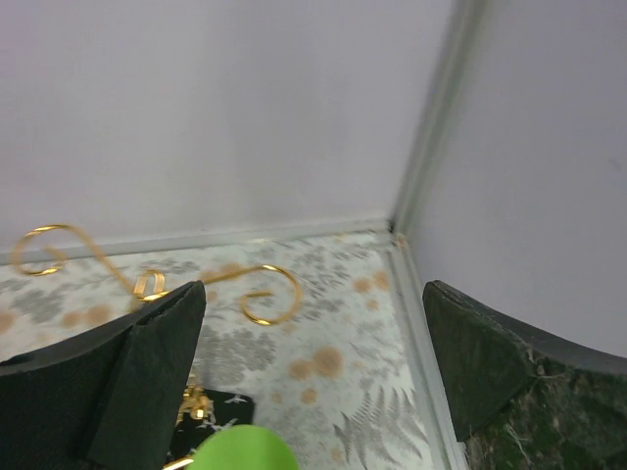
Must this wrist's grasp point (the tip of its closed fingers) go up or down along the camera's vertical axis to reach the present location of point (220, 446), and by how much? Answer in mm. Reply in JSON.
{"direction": "down", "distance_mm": 117}

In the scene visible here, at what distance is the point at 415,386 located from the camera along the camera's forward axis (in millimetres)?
547

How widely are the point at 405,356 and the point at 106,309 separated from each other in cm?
47.2

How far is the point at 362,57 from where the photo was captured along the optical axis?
46.4 cm

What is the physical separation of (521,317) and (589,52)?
25.4 centimetres

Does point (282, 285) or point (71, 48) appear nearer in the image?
point (71, 48)

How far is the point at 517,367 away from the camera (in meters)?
0.080

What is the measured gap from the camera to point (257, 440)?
0.825 ft

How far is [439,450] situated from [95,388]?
53.7cm

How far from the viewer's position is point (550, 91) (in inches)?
13.08

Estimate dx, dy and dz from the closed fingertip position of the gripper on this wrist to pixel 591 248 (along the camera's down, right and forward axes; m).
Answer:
(-0.011, 0.222, 0.157)

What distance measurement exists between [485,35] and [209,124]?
350 mm

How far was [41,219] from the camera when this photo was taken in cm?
61.8

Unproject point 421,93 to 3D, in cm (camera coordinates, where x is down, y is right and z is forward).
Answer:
(-19.8, 14.2, 51.8)

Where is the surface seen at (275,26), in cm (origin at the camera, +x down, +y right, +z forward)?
(-23.5, -4.5, 42.0)

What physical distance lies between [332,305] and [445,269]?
183mm

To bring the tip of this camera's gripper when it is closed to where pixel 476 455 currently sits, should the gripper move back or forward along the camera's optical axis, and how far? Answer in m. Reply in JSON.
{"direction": "back", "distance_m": 0.048}

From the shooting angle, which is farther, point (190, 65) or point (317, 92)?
point (317, 92)

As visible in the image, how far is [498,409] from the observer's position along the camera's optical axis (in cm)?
8.9

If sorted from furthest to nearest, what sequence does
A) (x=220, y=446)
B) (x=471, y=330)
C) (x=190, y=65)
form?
(x=190, y=65) > (x=220, y=446) > (x=471, y=330)

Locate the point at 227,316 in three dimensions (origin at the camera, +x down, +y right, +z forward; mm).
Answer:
(122, -140, 603)

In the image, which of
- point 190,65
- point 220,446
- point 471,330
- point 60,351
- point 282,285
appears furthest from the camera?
point 282,285

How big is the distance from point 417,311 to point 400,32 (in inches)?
16.13

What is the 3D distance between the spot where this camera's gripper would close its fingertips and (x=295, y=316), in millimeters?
469

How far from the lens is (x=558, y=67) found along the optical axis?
32.1cm

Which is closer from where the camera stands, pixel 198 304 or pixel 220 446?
pixel 198 304

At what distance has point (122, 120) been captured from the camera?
0.490 metres
